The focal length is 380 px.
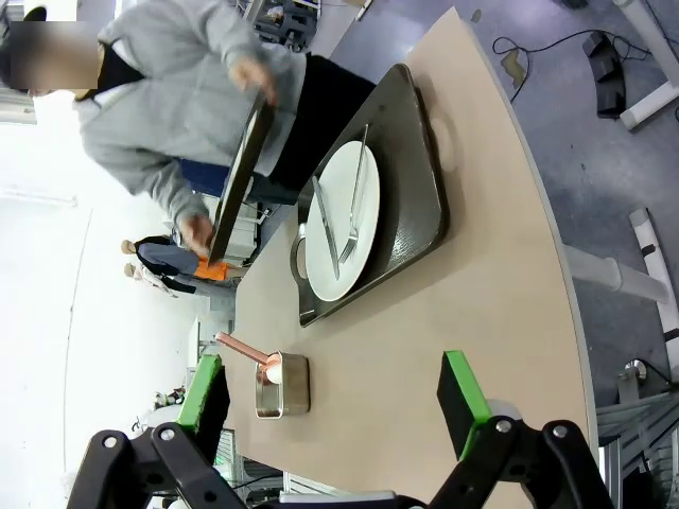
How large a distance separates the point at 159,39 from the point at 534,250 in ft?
2.617

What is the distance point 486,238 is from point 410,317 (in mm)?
141

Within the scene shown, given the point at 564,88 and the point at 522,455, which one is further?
the point at 564,88

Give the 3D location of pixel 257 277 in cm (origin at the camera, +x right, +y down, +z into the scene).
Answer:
(-24.5, 4.6, 111.6)

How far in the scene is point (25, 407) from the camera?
12.209 ft

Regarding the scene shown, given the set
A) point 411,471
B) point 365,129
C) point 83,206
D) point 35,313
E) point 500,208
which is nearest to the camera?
point 500,208

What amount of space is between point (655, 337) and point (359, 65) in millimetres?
2685

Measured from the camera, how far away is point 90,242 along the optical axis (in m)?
5.051

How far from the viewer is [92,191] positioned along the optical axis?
506.3 cm

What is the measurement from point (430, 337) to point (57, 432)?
5.757 metres

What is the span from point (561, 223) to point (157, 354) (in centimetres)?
546.2

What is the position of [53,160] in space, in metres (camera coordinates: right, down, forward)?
(-4.202, -1.478, 4.384)

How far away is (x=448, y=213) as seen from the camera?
0.406 m

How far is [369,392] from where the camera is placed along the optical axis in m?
0.498

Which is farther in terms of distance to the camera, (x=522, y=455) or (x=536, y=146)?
(x=536, y=146)

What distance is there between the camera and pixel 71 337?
176.31 inches

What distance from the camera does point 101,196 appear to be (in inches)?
204.06

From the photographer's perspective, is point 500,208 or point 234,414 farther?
point 234,414

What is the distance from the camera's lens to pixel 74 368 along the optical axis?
4365 millimetres

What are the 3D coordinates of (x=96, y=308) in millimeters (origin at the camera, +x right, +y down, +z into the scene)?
(-3579, 681, 4819)

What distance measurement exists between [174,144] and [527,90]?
1.271 m

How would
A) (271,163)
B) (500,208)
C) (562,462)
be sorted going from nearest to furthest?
(562,462), (500,208), (271,163)

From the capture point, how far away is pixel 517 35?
4.321 feet
